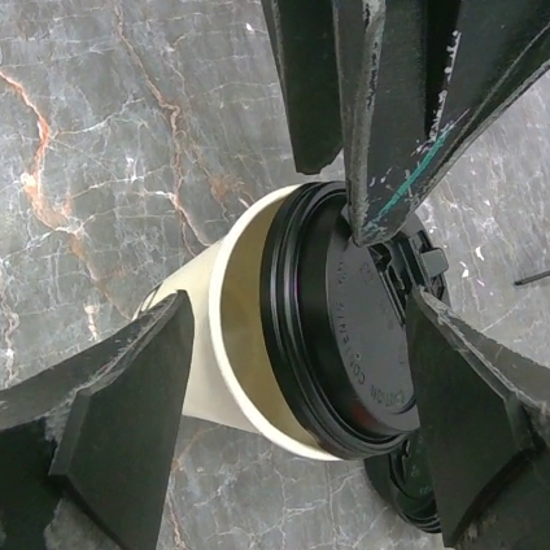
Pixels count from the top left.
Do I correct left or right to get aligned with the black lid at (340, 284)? right
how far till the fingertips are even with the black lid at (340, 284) 1.1 cm
